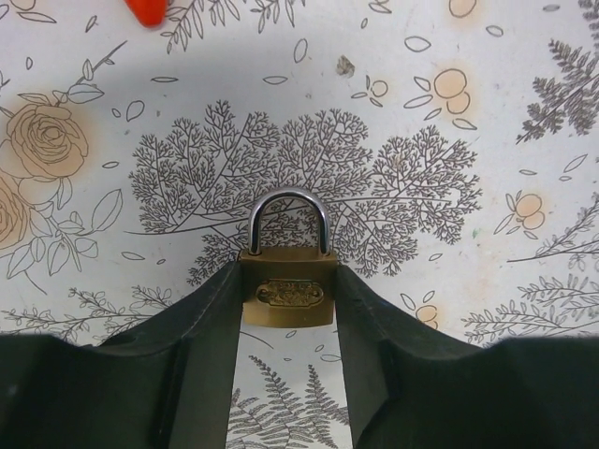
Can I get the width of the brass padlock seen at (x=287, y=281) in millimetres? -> 37 millimetres.
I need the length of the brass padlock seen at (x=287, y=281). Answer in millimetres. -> 55 millimetres.
